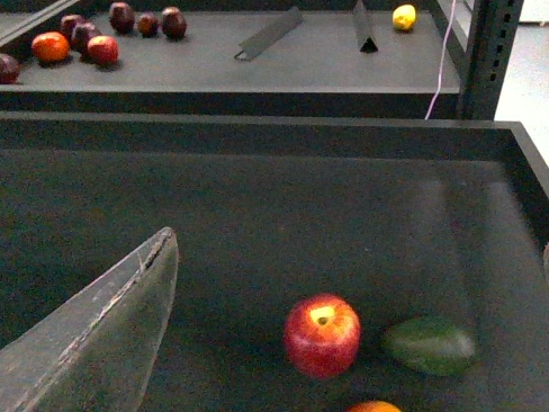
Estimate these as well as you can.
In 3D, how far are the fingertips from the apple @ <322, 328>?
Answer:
389 mm
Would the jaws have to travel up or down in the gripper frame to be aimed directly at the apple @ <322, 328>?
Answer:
down
